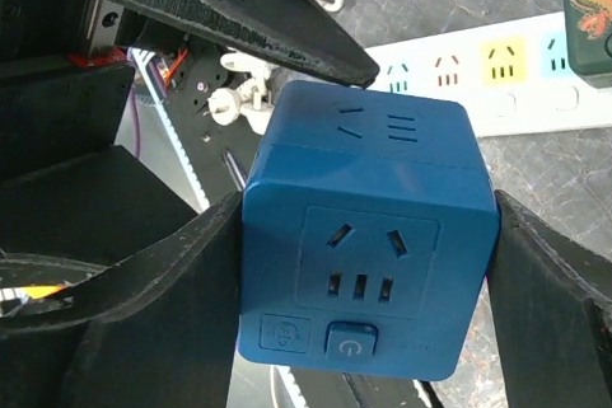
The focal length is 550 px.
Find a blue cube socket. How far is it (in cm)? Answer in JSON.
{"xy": [370, 217], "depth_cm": 12.2}
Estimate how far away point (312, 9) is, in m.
0.152
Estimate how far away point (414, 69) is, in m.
0.423
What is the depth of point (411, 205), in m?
0.122
